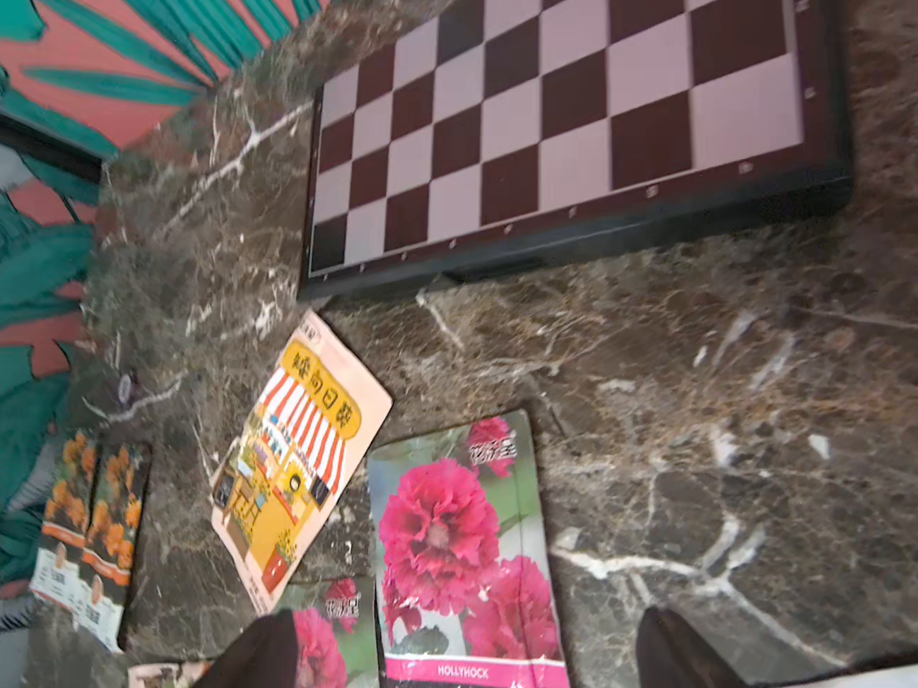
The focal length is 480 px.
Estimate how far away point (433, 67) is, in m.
0.266
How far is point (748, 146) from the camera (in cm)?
17.0
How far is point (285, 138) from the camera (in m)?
0.392
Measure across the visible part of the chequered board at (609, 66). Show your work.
Physical size ~ 26.1 cm
Opposite edges: (315, 144), (798, 16)
Apparent size = sqrt((798 - 315)**2 + (144 - 16)**2) = 500 px
